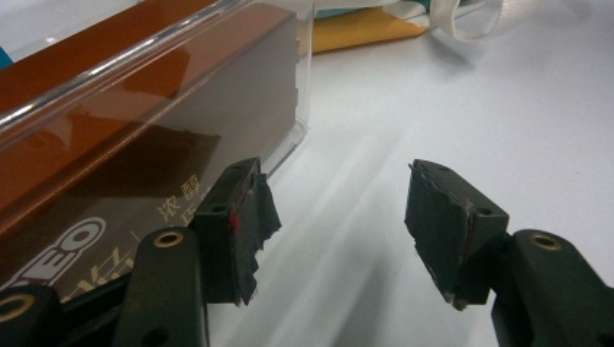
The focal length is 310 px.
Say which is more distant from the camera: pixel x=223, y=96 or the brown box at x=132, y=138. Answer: pixel x=223, y=96
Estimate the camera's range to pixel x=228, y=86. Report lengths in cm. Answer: 9.3 cm
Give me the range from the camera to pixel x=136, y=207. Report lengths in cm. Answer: 8.0 cm
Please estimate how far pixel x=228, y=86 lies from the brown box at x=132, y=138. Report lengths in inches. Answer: 1.3 in
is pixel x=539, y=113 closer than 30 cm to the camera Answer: yep
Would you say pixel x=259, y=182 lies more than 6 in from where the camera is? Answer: nope
